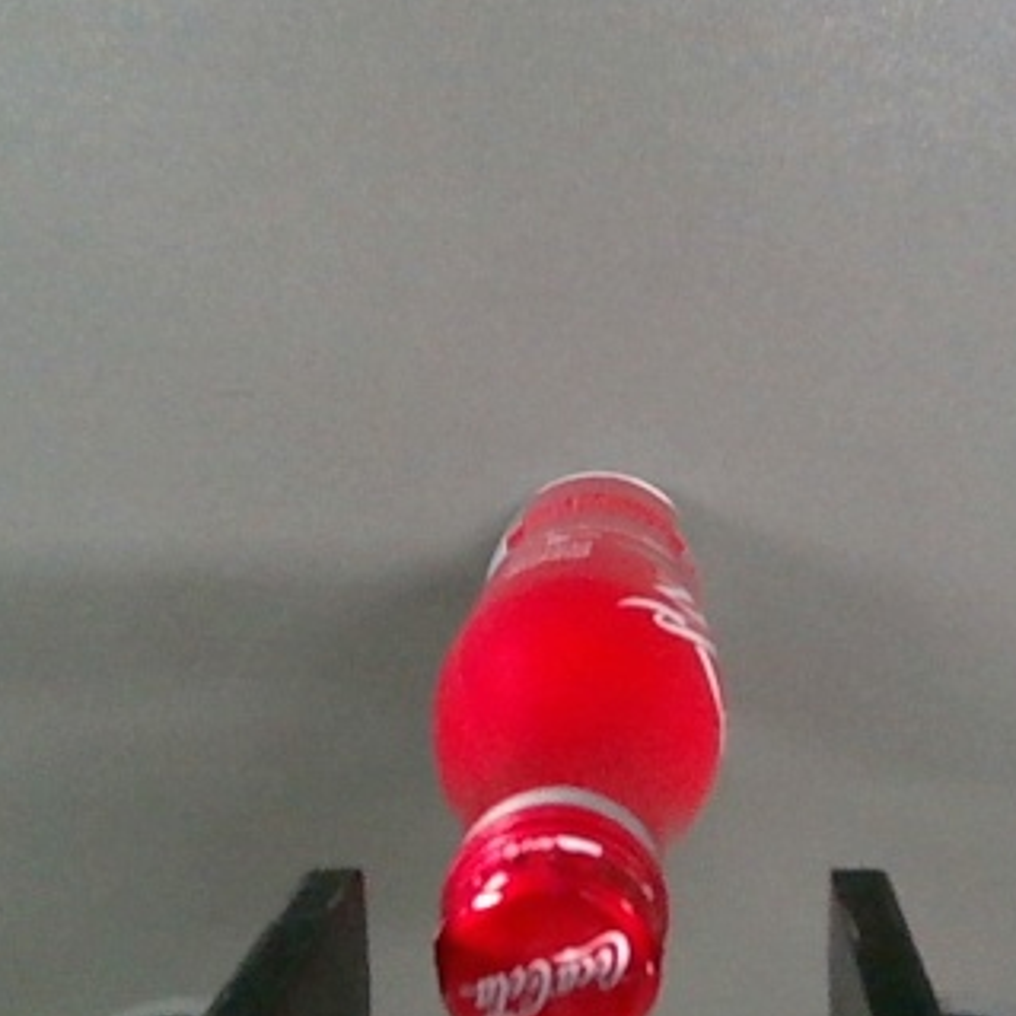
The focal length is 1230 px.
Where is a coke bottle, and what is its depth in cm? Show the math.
Position in the image: (574, 737)
Edges: (437, 770), (715, 770)
Span in pixels = 715 - 437 = 278 px
Real span ~ 4.0 cm
Depth = focal length * real span / span in pixels = 1230 * 4.0 / 278 = 17.7 cm
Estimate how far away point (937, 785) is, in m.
0.32
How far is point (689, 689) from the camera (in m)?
0.18
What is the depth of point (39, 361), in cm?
29.9
